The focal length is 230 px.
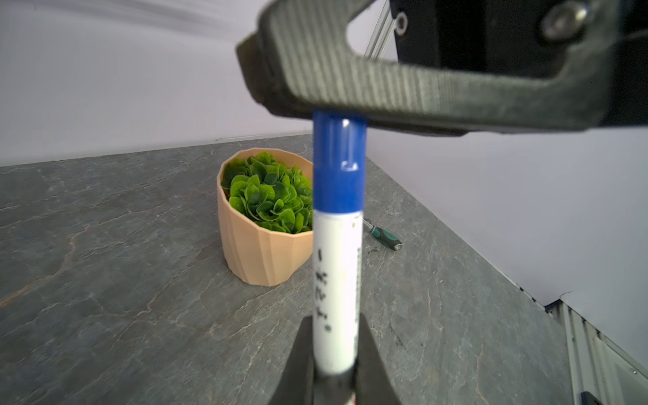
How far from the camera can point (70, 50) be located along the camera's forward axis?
0.926 ft

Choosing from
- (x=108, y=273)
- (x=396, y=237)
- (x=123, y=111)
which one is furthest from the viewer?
(x=396, y=237)

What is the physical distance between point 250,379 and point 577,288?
69.8cm

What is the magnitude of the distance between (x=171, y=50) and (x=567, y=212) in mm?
797

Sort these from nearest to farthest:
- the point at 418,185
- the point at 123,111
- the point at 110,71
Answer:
the point at 110,71
the point at 123,111
the point at 418,185

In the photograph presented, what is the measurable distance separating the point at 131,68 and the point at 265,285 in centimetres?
34.8

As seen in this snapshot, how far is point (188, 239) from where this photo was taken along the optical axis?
0.302 m

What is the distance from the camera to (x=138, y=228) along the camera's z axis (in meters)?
0.288

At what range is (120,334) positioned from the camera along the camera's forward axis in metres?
0.215

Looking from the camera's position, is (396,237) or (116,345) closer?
(116,345)

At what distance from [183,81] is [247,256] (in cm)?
32.3

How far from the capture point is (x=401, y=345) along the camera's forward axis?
312 mm

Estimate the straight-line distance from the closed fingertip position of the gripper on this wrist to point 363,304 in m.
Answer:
0.261

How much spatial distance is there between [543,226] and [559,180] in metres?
0.102

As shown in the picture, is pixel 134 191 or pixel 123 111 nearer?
pixel 134 191

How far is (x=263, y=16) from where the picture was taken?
0.039m

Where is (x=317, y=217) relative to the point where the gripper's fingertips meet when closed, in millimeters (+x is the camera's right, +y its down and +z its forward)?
(-2, -47, -41)

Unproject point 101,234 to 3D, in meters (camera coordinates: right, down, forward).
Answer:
(-0.267, 0.039, 0.268)

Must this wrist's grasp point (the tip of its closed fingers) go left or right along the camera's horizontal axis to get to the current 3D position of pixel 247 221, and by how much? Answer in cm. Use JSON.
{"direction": "left", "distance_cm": 7.1}

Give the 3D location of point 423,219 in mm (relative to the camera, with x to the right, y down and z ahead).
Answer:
(231, 47, 555)

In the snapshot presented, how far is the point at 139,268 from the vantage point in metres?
0.258

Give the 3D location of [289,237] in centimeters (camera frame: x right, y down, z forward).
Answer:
(-3.6, 3.4, 21.3)

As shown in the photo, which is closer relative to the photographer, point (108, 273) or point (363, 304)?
point (108, 273)

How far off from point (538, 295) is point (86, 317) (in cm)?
82.8

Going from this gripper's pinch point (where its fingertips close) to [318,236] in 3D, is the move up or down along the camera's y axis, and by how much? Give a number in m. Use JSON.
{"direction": "up", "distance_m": 0.043}

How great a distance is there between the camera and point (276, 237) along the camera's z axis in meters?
0.211

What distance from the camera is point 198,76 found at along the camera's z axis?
394 mm
